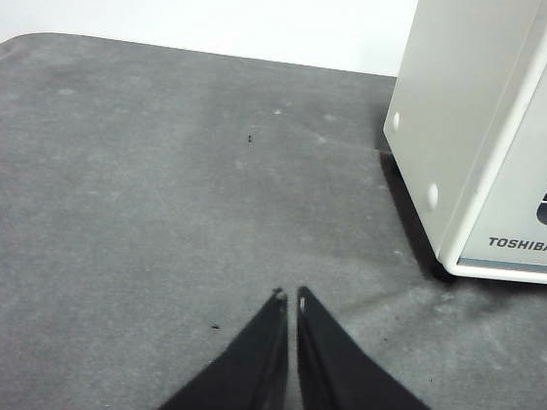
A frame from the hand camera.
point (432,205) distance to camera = 11.9 in
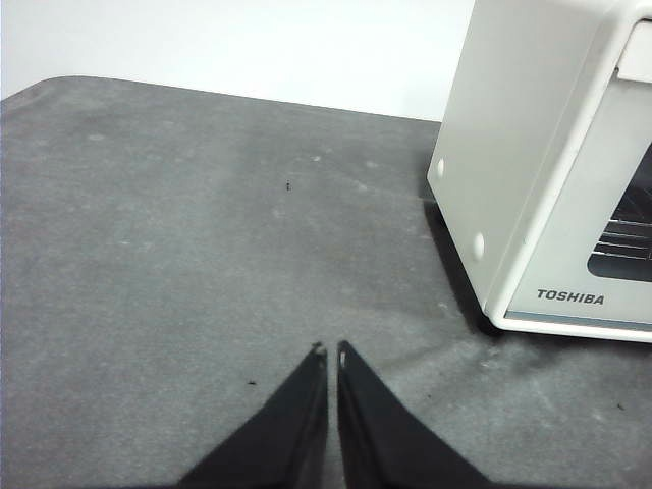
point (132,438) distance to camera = 8.8 in
